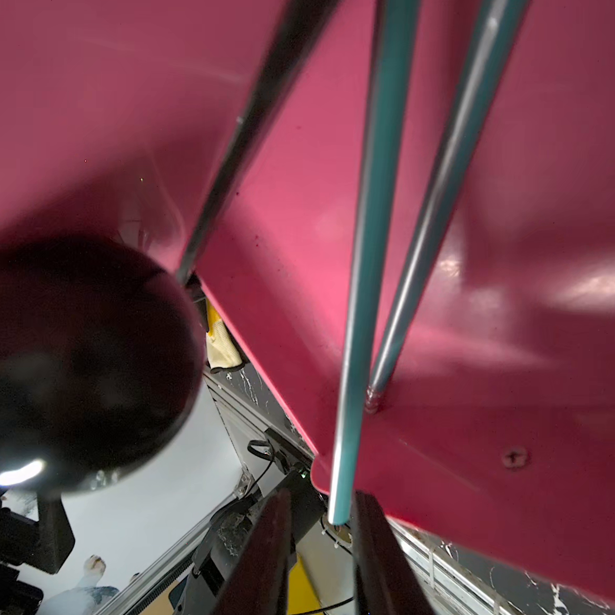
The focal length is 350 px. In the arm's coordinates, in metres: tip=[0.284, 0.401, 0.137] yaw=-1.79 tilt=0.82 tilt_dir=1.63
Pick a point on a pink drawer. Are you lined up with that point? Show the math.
Pink drawer: at (598, 209)
Where the gripper would land if lowered straight down: (435, 395)
Error right in the picture: about 0.021 m
Error up in the picture: about 0.073 m
Picture right, in the arm's axes = (cos(yaw), sin(yaw)) = (cos(-1.79), sin(-1.79)) = (-0.217, -0.976)
Picture up, in the arm's axes = (-sin(yaw), cos(yaw)) = (0.976, -0.217)
Move = error right * picture right + error up * picture up = 0.021 * (-0.217, -0.976) + 0.073 * (0.976, -0.217) = (0.067, -0.036) m
Goal = tip + move = (0.284, 0.401) + (0.067, -0.036) = (0.351, 0.365) m
Distance to move = sqrt(0.067^2 + (-0.036)^2) = 0.076 m
Lined up (within 0.02 m)? 0.076 >= 0.02, so no
